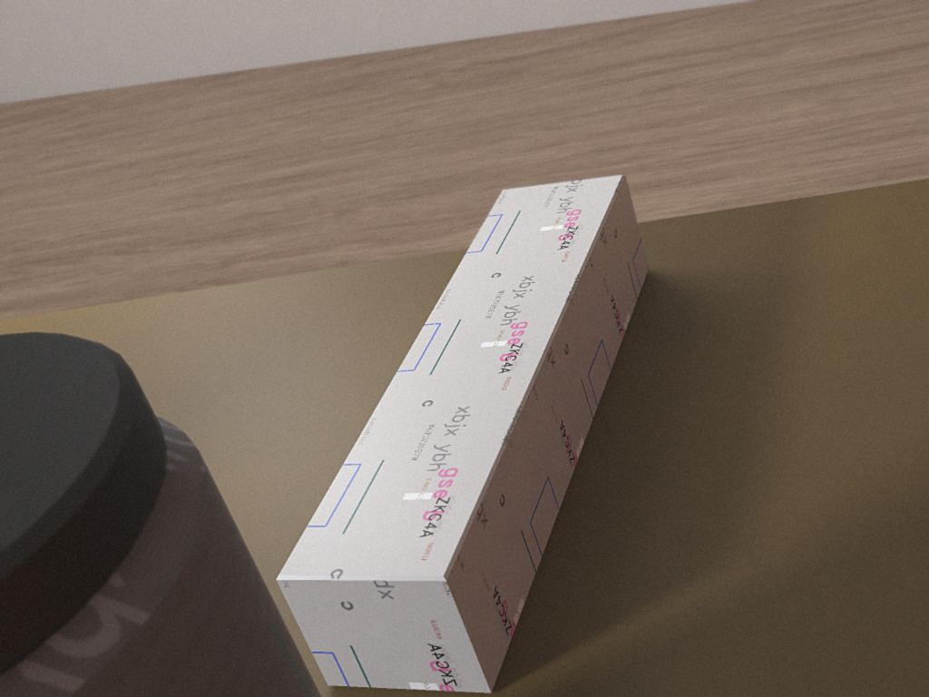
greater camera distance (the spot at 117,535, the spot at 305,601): the spot at 305,601
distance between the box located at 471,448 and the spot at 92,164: 273 cm
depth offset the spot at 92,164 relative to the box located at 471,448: 256 cm
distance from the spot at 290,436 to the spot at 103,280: 198 cm
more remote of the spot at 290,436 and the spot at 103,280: the spot at 103,280
